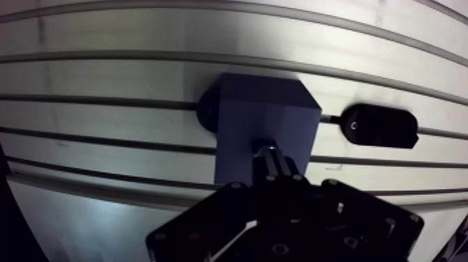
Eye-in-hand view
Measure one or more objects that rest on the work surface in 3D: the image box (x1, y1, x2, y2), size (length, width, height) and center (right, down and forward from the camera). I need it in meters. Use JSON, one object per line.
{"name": "black plastic device", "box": [331, 104, 419, 148], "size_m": [0.106, 0.041, 0.029], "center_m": [0.154, -0.004, 0.256]}

